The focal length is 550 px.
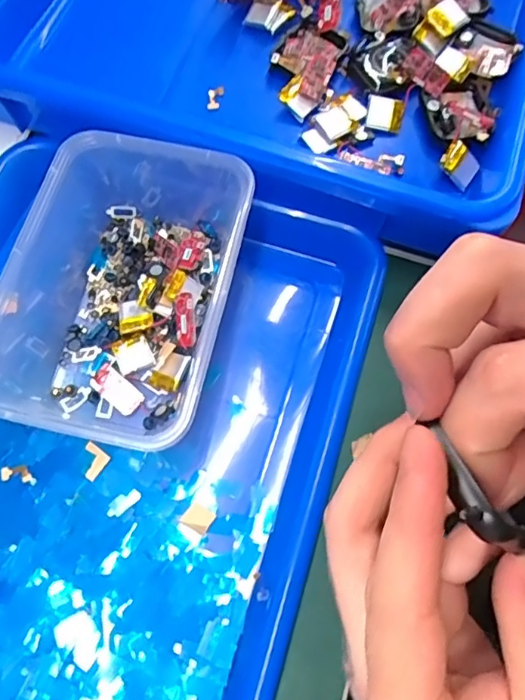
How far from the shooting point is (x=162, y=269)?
31.4cm

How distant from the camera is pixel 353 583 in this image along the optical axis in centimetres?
17.1

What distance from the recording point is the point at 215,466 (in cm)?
29.9

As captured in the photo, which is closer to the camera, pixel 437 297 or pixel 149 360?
pixel 437 297

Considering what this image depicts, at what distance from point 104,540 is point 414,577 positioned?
0.19m

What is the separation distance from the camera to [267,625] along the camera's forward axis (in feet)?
0.89

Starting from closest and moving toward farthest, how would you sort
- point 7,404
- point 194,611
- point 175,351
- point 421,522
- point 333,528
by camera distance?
point 421,522, point 333,528, point 7,404, point 194,611, point 175,351

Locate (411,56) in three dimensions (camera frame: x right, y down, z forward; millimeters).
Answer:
(88, -175, 320)

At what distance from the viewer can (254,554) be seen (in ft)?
0.93

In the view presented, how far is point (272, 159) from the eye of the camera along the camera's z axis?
0.29m

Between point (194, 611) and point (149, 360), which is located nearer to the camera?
point (194, 611)

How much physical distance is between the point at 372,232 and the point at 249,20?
0.529 feet

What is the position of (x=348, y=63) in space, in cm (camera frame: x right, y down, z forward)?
(5.3, -17.6, 32.9)

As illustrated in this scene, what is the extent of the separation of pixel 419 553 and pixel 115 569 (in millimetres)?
189

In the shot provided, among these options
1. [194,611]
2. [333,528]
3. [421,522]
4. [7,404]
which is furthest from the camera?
[194,611]

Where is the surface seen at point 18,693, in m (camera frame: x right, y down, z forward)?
(-0.113, 0.158, 0.256)

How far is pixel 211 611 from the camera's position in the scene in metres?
0.27

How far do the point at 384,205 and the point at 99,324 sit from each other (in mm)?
174

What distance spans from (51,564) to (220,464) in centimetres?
9.7

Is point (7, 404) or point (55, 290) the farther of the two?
point (55, 290)

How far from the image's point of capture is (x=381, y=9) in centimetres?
33.9

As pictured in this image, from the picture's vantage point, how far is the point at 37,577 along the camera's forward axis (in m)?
0.27

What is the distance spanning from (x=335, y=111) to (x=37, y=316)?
8.39 inches
